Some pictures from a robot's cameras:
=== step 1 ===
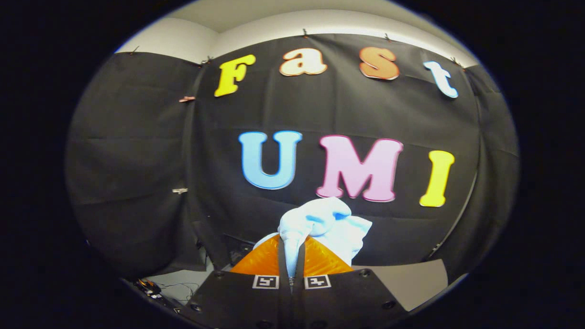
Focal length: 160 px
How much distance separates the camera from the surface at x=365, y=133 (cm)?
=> 60.5 centimetres.
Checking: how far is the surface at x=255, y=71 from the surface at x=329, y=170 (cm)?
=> 75.8 centimetres.
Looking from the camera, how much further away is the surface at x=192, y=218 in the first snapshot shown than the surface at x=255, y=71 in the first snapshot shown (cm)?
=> 19.9 centimetres.
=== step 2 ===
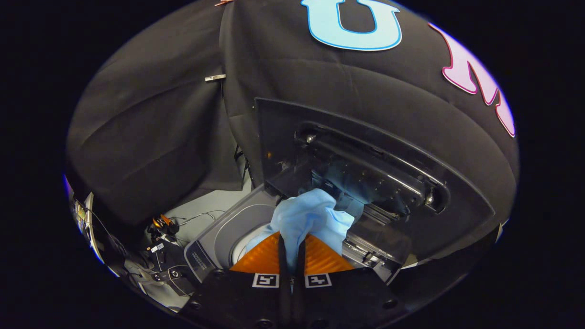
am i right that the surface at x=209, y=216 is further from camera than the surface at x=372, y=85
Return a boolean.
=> True
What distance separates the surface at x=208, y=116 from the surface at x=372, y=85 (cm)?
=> 84.1 centimetres.
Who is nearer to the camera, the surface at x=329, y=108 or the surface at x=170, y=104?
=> The surface at x=329, y=108.
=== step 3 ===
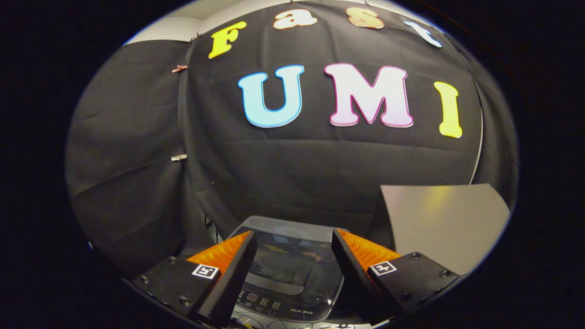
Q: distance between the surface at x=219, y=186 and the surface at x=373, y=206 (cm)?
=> 89.7 centimetres.
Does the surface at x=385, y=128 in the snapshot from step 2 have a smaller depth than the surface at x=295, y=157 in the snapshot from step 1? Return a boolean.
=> True
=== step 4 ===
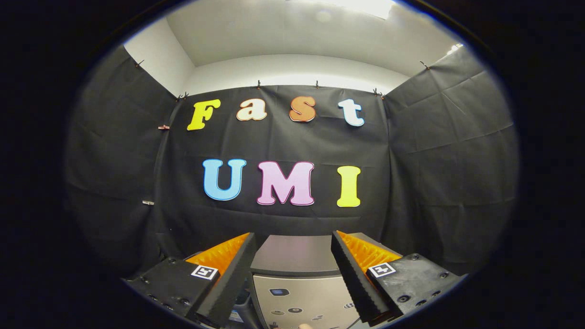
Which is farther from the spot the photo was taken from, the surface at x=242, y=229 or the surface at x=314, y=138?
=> The surface at x=314, y=138.
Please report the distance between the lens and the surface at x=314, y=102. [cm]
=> 114.3 centimetres.
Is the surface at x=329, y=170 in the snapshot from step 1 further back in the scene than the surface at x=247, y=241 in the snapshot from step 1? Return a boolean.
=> False
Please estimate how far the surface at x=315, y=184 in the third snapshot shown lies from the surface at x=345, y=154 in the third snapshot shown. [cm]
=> 20.3 centimetres.
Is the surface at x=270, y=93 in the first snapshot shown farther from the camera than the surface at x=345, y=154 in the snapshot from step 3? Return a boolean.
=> True
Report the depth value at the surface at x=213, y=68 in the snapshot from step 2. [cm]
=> 59.9 centimetres.
